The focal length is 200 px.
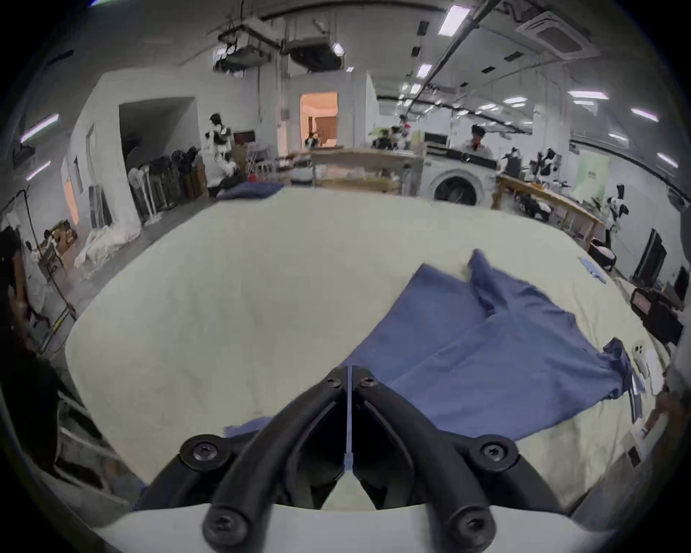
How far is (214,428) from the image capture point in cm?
16.9

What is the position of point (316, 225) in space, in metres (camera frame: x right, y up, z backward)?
(-0.087, 0.154, -0.594)

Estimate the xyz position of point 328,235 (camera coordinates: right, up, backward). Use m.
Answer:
(-0.048, 0.111, -0.541)

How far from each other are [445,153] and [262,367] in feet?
5.138

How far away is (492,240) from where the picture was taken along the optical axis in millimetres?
582

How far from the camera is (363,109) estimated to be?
4.615 metres

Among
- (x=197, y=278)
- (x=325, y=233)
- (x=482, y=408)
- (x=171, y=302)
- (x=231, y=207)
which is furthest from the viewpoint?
(x=231, y=207)

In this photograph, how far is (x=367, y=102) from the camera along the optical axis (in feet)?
15.407

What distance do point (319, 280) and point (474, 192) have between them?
1.522 meters

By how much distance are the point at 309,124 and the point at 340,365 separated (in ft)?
23.288

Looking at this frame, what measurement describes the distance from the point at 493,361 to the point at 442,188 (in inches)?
56.37

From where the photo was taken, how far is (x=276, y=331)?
293mm

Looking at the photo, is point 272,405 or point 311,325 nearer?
point 272,405

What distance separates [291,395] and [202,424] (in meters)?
0.127

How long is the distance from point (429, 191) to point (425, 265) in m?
1.220

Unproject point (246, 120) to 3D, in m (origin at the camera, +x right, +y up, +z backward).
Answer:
(-2.710, 4.261, -4.092)

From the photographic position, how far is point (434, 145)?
3.795ft

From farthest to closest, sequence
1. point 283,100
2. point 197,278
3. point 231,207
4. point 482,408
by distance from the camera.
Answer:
point 283,100 > point 231,207 > point 197,278 > point 482,408

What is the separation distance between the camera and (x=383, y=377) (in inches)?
9.71

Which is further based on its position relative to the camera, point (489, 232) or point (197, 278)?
point (489, 232)

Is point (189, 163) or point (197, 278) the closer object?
point (197, 278)

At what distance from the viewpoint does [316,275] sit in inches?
15.82

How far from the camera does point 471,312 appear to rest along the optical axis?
1.096 ft
